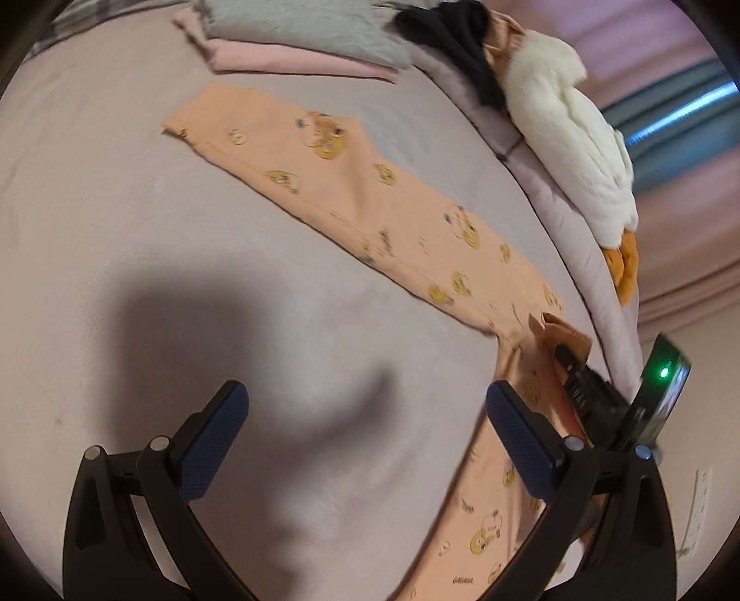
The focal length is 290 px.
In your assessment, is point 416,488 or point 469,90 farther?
point 469,90

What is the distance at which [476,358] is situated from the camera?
0.193m

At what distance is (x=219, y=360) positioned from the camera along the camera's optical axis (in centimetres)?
10.7

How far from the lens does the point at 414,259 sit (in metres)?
0.185

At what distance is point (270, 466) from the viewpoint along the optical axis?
104 millimetres

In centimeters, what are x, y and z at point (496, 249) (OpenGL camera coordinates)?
(13.2, 5.4, -26.4)

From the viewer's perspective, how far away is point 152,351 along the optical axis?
0.300 ft

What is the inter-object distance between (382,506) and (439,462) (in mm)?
47

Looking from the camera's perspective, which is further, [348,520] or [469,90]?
[469,90]

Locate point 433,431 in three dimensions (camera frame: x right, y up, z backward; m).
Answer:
(0.040, -0.077, -0.153)

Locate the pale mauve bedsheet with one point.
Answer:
[115,230]

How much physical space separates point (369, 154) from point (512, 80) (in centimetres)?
30.0

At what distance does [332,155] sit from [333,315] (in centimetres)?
11.4

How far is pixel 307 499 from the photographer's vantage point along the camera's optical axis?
0.344ft

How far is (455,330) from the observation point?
0.188 m

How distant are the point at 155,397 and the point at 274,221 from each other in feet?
0.341

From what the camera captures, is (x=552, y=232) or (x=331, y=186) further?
(x=552, y=232)

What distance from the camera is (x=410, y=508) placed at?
129mm
